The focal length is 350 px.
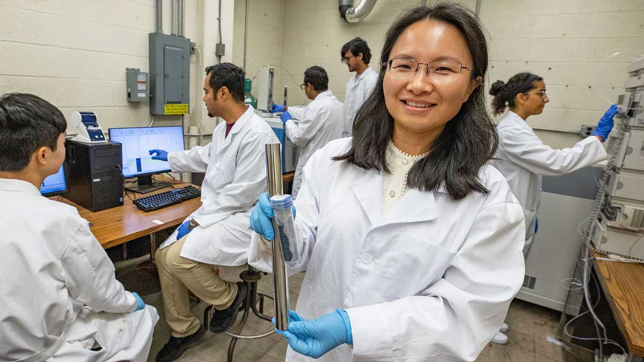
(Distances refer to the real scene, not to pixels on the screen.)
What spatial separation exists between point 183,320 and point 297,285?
3.03 ft

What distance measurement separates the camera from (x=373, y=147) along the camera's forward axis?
35.0 inches

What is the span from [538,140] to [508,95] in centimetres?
32

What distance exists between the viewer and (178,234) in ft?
5.80

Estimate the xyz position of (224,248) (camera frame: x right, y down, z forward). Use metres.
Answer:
(-0.47, 0.32, 1.67)

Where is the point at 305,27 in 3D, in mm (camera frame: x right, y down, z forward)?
(-187, -1750, 3955)

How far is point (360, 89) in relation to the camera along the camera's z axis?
3.00 metres

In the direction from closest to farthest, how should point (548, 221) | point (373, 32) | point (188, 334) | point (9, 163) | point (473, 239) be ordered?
1. point (473, 239)
2. point (9, 163)
3. point (188, 334)
4. point (548, 221)
5. point (373, 32)

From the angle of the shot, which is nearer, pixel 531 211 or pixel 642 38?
pixel 531 211

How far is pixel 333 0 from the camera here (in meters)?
3.72

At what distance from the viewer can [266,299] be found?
2.34m

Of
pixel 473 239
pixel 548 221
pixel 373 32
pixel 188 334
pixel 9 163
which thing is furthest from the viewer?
pixel 373 32

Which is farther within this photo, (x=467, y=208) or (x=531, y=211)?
(x=531, y=211)

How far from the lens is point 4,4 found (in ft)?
5.75

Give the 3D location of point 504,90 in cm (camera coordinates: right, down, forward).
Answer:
(109, -54, 208)

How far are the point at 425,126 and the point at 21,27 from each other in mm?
2204

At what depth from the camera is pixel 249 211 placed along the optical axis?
1.78 metres

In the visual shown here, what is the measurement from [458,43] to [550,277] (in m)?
2.18

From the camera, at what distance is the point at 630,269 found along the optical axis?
148cm

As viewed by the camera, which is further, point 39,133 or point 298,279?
point 298,279

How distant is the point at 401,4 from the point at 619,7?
1.71 meters

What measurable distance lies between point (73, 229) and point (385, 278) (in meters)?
0.89

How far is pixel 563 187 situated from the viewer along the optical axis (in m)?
2.25
